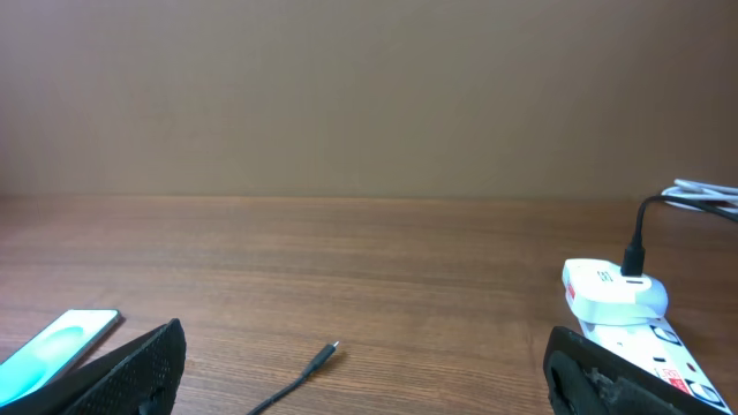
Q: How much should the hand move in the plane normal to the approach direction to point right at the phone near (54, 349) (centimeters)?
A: 30 cm to the left / 20 cm down
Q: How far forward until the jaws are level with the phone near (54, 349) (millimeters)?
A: about 192 mm
